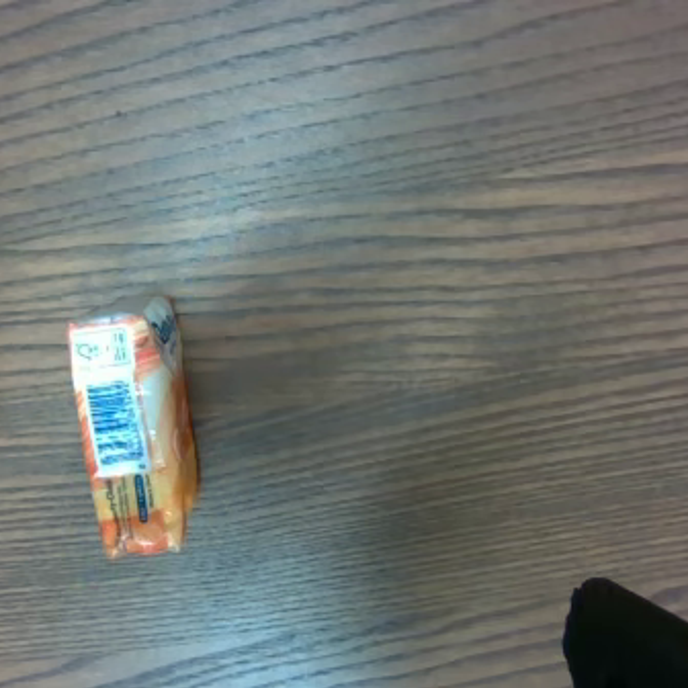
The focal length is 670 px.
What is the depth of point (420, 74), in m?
0.229
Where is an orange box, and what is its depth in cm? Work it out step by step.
Pixel: (127, 375)
Opposite edges: (118, 303), (153, 553)
Apparent size = √((153 − 118)² + (553 − 303)²) = 252 px
True size ≈ 7.5 cm
Depth = focal length × true size / apparent size = 670 × 7.5 / 252 = 19.9 cm
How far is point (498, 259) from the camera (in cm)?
23.8
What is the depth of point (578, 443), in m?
0.247
